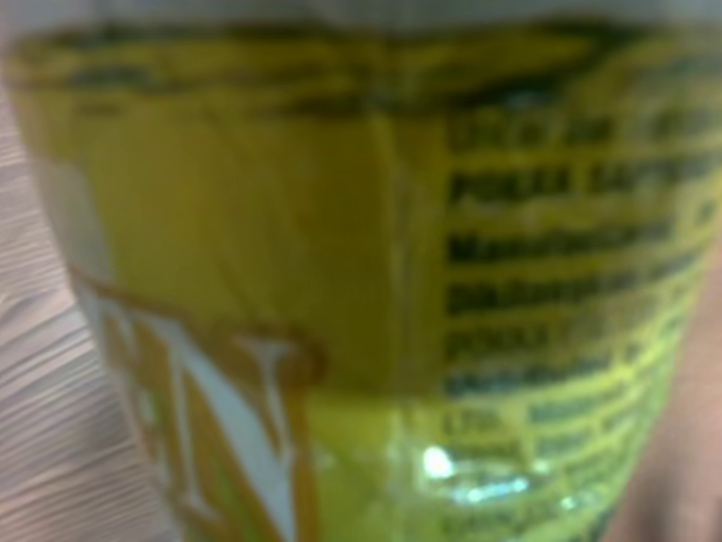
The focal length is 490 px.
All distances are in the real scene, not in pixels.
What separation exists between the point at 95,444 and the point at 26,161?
209mm

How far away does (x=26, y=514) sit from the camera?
0.34m

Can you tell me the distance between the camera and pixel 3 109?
0.36 metres

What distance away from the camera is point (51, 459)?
0.35 m

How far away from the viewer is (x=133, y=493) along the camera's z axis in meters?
0.36

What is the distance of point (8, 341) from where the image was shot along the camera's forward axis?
35.0 cm

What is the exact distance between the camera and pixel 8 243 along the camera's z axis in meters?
0.35

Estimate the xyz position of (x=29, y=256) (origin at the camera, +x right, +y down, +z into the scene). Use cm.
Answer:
(-23.5, -1.0, 35.8)

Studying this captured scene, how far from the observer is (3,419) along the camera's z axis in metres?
0.35

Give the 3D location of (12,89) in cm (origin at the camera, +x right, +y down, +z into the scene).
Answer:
(-23.5, -12.3, 34.2)

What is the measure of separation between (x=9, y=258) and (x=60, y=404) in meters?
0.11

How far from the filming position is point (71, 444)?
355 millimetres

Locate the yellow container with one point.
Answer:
(355,271)
